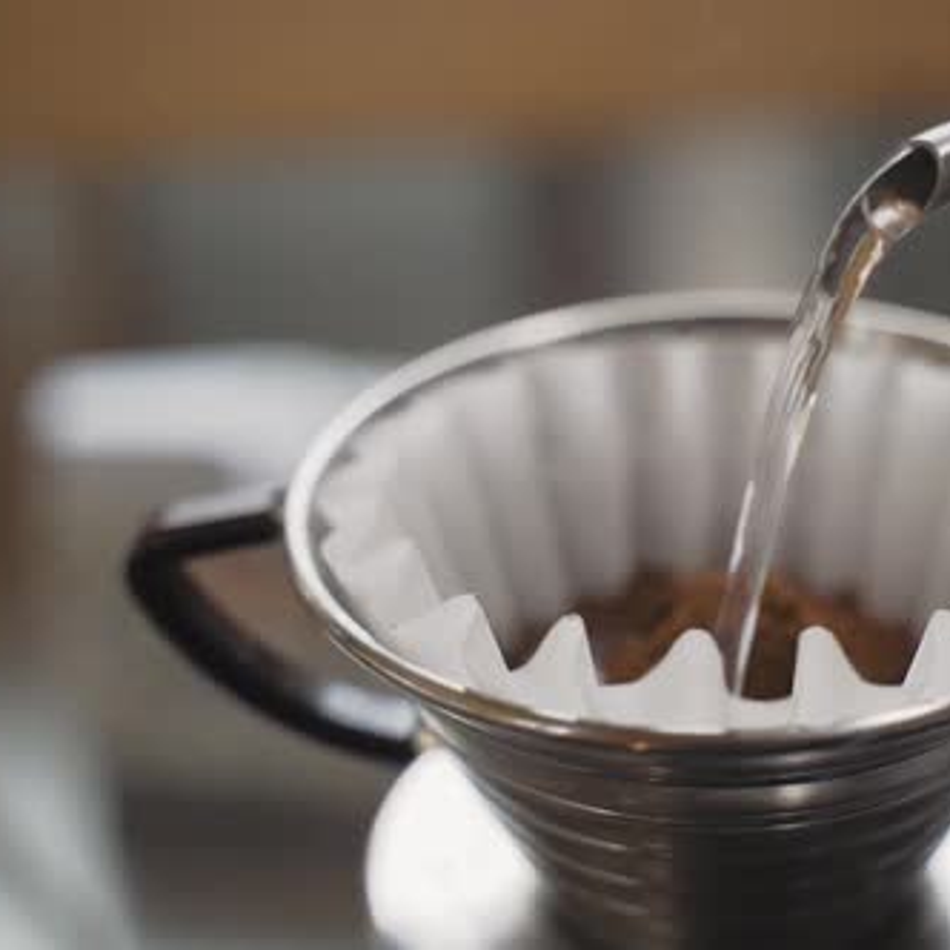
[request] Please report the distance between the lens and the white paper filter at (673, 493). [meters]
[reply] 0.413
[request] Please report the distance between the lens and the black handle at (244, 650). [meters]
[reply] 0.394
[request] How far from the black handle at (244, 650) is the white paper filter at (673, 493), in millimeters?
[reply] 62
